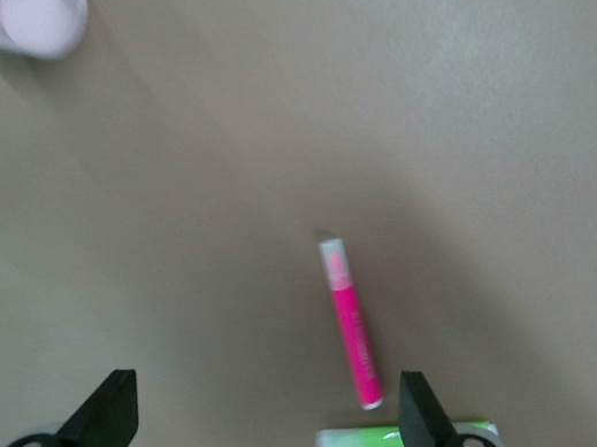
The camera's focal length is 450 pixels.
The pink marker: how far in front of the fingers, along the direction the hand points in centimeters? Roughly is fine. Still 16 cm.
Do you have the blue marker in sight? No
